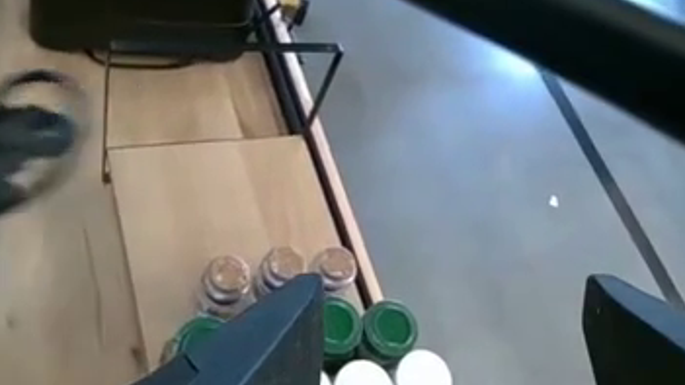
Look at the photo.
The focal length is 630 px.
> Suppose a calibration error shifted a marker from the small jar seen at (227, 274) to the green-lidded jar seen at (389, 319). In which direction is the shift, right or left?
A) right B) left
A
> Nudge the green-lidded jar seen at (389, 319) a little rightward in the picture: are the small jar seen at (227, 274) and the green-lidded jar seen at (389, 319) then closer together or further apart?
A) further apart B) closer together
A
